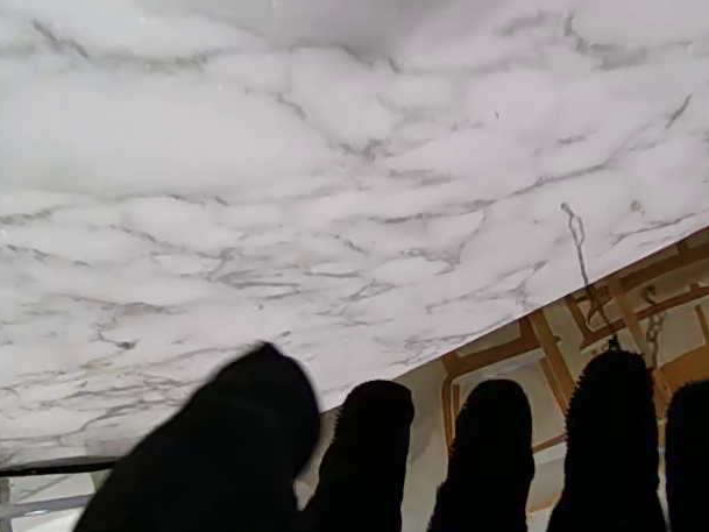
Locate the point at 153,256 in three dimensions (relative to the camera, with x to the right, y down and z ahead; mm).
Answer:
(-74, -2, 254)

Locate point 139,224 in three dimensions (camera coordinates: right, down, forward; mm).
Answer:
(-71, -13, 231)

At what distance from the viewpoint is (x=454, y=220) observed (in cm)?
29.6

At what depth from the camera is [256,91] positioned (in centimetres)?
18.6

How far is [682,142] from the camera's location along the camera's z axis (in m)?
0.283

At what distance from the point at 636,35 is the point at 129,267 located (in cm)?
19.7

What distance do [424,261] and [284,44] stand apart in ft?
0.580

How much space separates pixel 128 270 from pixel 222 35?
0.400ft

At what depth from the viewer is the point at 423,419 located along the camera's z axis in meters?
0.804

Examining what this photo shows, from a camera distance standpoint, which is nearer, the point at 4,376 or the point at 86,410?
the point at 4,376

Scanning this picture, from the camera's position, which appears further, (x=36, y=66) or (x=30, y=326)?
(x=30, y=326)

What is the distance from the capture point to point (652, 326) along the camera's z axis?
65.7 cm

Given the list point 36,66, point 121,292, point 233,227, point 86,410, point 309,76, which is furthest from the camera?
point 86,410

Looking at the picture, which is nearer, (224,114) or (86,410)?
(224,114)

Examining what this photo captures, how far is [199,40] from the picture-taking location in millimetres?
165

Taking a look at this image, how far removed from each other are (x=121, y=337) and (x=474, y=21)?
221 mm

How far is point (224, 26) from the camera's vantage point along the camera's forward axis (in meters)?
0.162

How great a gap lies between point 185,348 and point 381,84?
21.0 cm

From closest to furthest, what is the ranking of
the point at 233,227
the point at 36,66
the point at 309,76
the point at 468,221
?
the point at 36,66 → the point at 309,76 → the point at 233,227 → the point at 468,221

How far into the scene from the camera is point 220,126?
0.195 m

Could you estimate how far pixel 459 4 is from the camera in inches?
6.81

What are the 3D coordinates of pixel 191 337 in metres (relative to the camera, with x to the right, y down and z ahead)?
(-0.082, 0.038, 0.341)

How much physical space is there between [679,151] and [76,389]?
33.5 cm
